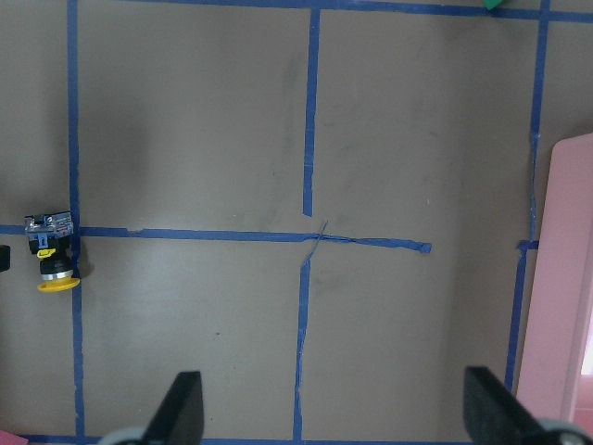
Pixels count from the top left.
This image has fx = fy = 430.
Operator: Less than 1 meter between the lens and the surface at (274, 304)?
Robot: yes
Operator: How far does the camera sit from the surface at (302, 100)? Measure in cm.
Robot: 44.2 centimeters
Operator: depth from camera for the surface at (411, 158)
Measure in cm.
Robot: 45.2 centimeters
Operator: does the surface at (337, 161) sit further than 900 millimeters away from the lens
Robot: no
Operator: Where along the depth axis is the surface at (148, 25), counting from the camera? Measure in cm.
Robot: 42.9 centimeters
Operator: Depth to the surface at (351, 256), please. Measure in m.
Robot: 0.463 meters
